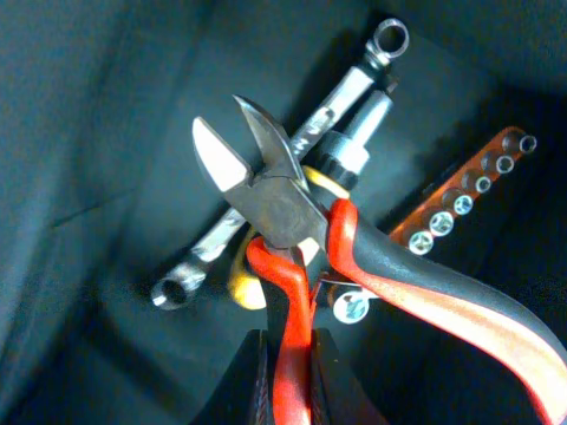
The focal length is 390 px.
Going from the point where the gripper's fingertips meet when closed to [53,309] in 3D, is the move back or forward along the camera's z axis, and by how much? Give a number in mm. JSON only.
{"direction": "forward", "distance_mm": 45}

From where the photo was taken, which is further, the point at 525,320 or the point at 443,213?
the point at 443,213

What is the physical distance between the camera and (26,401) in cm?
15.3

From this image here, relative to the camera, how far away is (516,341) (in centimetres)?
7.8

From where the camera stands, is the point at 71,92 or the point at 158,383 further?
the point at 158,383

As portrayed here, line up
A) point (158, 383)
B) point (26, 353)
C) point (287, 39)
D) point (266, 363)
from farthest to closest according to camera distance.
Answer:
point (158, 383)
point (287, 39)
point (26, 353)
point (266, 363)

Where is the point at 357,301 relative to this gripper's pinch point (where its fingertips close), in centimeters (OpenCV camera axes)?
(3.3, 0.7, 8.1)

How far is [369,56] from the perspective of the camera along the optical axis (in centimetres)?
16.4

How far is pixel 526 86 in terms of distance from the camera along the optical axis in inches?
6.54

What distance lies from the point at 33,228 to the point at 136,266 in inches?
3.67

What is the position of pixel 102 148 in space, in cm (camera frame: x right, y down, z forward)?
(-5.6, -2.0, 12.0)

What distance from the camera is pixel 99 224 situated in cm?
15.0

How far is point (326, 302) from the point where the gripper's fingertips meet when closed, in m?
0.102

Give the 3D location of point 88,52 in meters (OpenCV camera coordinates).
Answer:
(-0.045, -0.037, 0.090)

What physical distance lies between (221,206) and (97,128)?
80mm

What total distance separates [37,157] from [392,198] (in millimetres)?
148

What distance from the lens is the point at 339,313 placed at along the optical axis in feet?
0.585

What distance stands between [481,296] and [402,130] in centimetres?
11.8

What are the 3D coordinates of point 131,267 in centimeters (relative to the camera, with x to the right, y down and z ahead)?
(-7.4, 2.7, 18.8)

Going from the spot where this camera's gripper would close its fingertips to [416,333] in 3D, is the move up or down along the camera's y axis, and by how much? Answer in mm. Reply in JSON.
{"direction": "down", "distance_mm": 32}

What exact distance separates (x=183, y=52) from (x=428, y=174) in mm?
125

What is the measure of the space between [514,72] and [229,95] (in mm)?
122

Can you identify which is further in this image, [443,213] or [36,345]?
[443,213]

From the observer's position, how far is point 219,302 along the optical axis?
0.196 metres

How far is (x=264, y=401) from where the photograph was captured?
0.081 metres

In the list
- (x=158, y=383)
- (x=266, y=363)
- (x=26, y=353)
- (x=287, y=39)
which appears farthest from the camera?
(x=158, y=383)

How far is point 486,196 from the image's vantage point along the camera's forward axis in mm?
189
